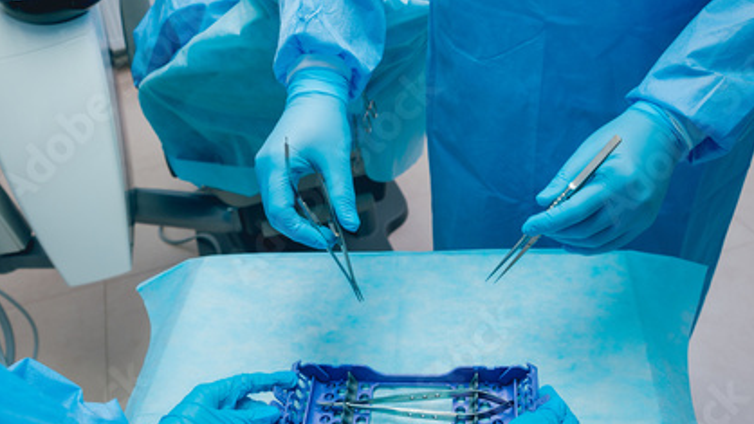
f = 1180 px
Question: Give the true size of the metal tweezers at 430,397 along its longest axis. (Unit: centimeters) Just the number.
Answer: 14.2

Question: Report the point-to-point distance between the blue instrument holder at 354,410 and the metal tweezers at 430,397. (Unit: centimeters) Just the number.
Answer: 6.0

